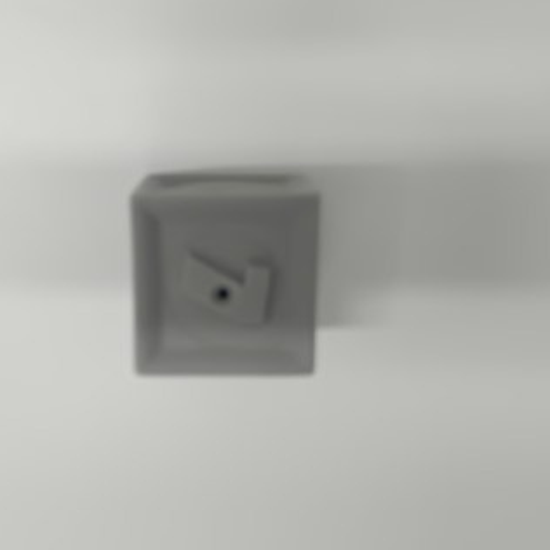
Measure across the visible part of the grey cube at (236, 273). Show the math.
True size ≈ 5.3 cm
Endpoints: (134, 273), (315, 273)
Apparent size = 315 − 134 = 181 px
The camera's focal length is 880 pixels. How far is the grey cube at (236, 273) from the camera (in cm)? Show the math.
Distance = focal length × true size / apparent size = 880 × 5.3 / 181 = 25.8 cm
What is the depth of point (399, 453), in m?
0.327
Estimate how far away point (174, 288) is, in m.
0.259
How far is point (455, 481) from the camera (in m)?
0.330
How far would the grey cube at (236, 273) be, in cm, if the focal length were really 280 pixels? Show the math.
Distance = focal length × true size / apparent size = 280 × 5.3 / 181 = 8.2 cm
